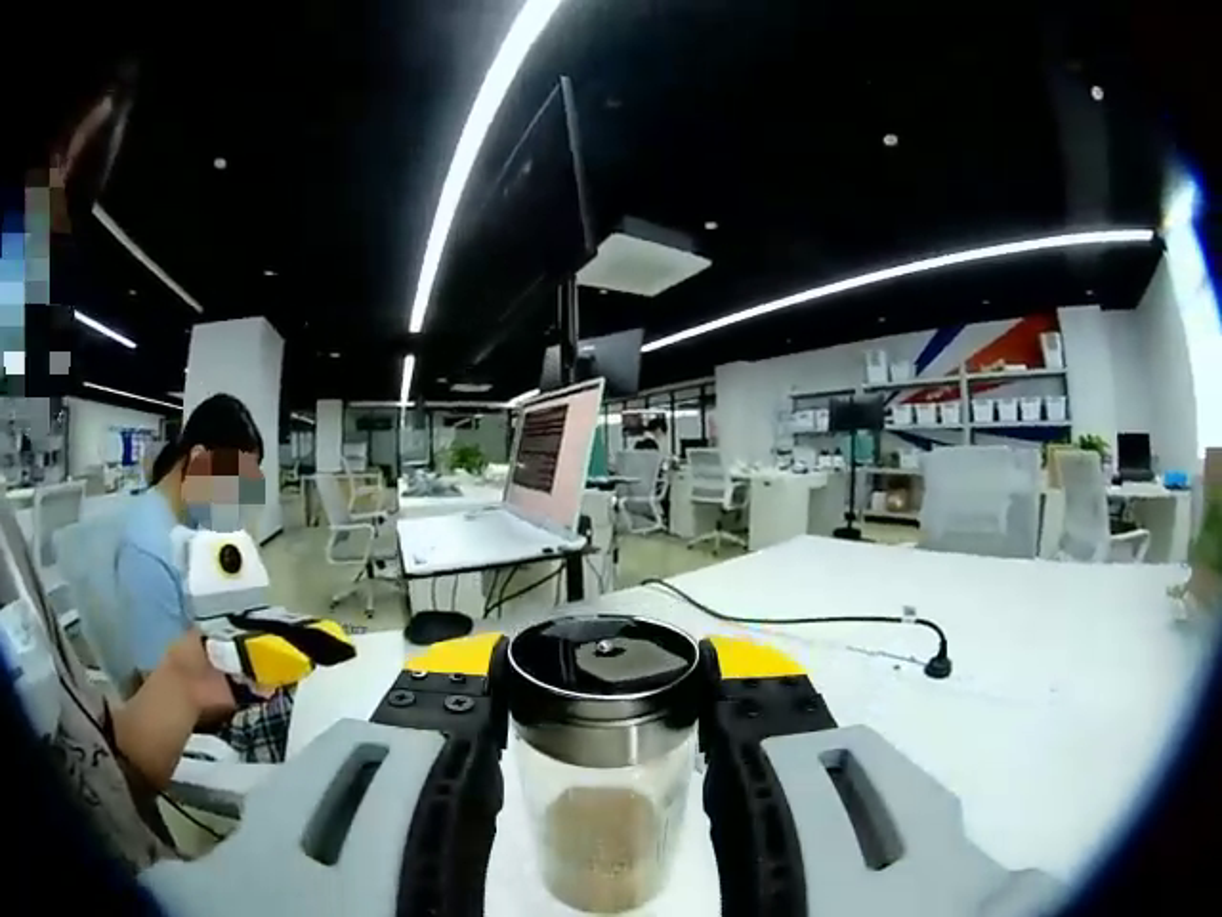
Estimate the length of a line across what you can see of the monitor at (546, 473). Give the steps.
Actual size ~ 23.8 cm
Endpoints: (537, 520), (565, 387)
Apparent size = sqrt((565 - 537)**2 + (520 - 387)**2) = 136 px
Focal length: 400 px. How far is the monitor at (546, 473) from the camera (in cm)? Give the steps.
Depth = focal length * actual size / apparent size = 400 * 23.8 / 136 = 70.0 cm
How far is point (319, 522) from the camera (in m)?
4.344
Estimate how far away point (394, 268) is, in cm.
304.3
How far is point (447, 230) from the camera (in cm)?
230.6
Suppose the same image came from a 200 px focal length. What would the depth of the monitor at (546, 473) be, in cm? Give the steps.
Depth = focal length * actual size / apparent size = 200 * 23.8 / 136 = 35.0 cm
